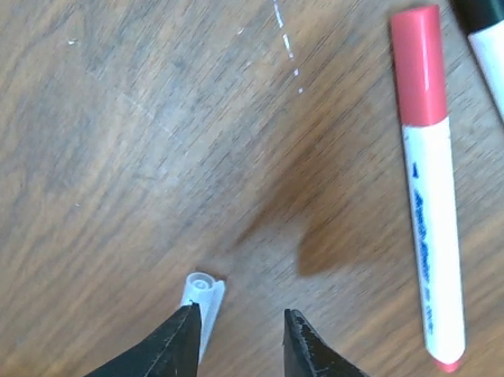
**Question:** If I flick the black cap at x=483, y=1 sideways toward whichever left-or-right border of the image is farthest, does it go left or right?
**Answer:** Left

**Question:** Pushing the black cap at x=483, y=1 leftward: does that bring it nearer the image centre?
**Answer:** Yes

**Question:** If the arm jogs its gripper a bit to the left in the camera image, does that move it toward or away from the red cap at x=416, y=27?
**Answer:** Away from

